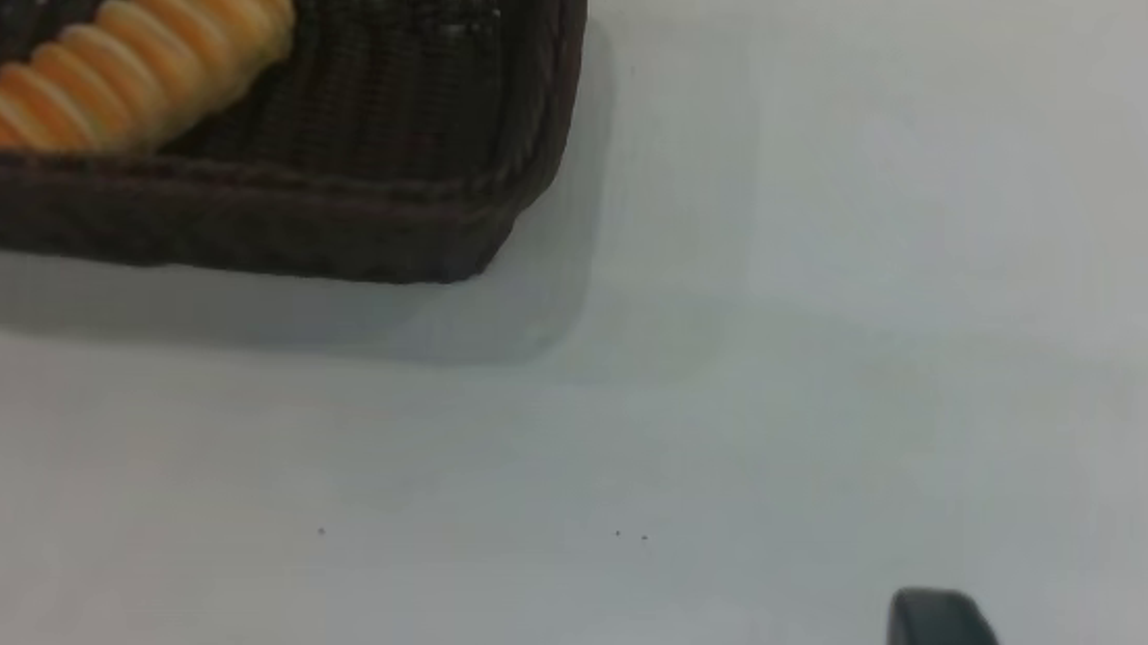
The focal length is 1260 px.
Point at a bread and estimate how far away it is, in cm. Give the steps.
Position in the image: (171, 50)
Opposite edges: (100, 7), (180, 133)
Apparent span = √((180 - 100)² + (133 - 7)²) = 149 px
Actual span ≈ 5.9 cm
Distance from the camera = focal length × actual span / apparent span = 1260 × 5.9 / 149 = 49.9 cm
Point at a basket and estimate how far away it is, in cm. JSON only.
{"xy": [383, 158], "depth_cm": 53.9}
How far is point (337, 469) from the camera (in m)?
0.469
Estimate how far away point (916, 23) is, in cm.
59.0
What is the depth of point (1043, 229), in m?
0.531
